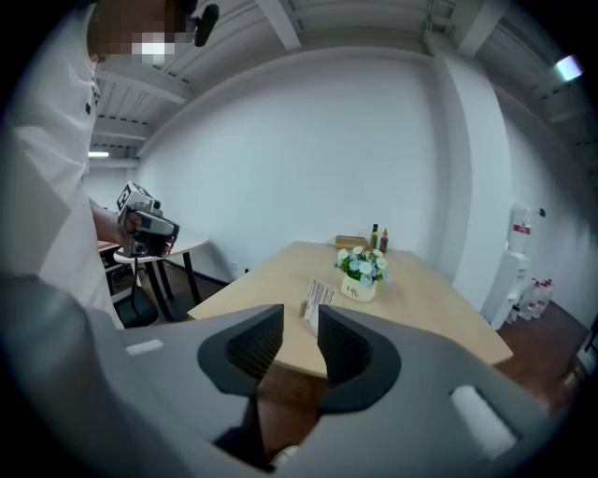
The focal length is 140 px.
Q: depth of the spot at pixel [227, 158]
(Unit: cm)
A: approx. 137.3 centimetres
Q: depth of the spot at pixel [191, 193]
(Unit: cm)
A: approx. 170.0 centimetres
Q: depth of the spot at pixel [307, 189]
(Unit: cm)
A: approx. 115.1 centimetres
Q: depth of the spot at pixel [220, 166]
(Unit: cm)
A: approx. 143.1 centimetres
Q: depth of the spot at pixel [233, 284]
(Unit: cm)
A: approx. 55.5 centimetres
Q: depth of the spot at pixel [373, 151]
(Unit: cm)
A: approx. 89.3 centimetres
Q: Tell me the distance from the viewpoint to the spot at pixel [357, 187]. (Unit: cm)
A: approx. 100.4 centimetres
